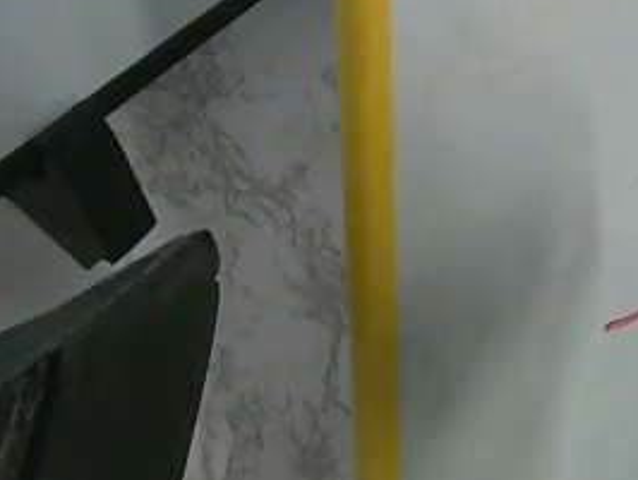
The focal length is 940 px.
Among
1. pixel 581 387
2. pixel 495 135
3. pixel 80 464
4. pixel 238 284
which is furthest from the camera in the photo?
pixel 238 284

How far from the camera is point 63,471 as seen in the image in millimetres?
102

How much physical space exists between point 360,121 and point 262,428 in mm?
118

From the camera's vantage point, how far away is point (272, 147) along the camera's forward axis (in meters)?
0.25

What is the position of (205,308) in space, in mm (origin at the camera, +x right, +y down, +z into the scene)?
(-17, 10, 149)

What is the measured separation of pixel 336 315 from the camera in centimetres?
24.2

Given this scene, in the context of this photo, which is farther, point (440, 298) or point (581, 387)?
point (581, 387)

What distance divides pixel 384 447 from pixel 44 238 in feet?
0.32

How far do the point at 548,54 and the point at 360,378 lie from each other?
0.188 feet

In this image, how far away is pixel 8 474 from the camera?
0.299 feet

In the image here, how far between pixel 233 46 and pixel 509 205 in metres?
0.12

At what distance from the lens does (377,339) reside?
13.8 cm

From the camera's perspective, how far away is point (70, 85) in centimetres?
19.1

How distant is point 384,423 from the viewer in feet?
0.48

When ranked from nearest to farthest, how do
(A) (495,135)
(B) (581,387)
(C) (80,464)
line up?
(C) (80,464) → (A) (495,135) → (B) (581,387)

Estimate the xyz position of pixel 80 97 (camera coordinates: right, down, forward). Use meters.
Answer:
(-0.046, -0.028, 0.192)

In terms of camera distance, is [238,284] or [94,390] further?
[238,284]

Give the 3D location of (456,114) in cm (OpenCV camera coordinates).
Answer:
(2.0, -1.8, 13.3)

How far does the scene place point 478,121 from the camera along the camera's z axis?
0.14m

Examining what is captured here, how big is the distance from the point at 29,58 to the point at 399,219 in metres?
0.09

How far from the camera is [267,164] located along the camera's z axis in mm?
244

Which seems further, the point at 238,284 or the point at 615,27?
the point at 238,284

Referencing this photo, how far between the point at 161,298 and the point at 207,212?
0.10m
